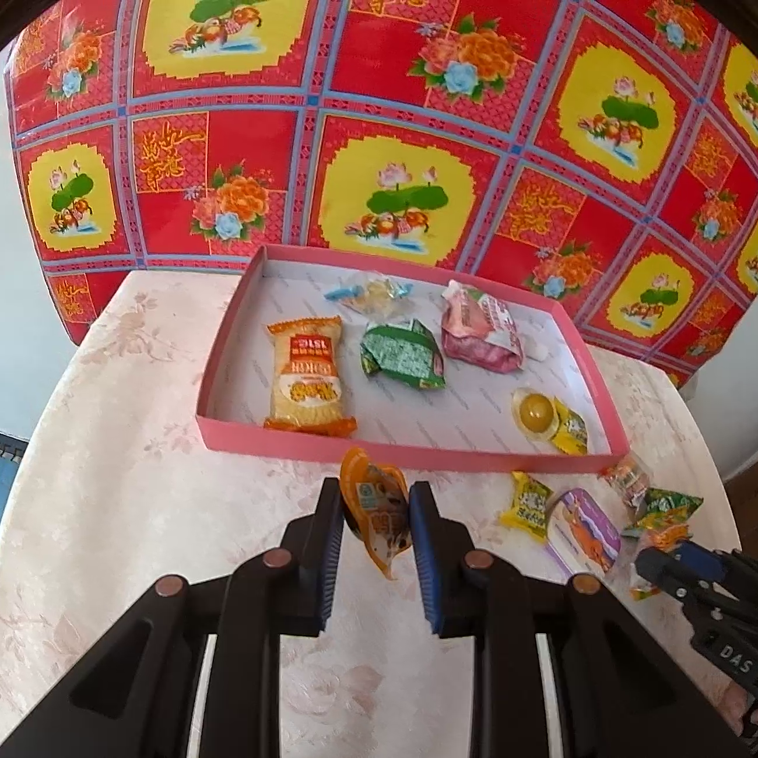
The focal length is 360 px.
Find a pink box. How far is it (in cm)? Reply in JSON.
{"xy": [460, 427], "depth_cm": 22.9}
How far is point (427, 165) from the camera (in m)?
0.22
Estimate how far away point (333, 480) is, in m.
0.11
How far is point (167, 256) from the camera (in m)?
0.26
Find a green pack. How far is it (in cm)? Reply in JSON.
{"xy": [404, 351], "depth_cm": 22.2}
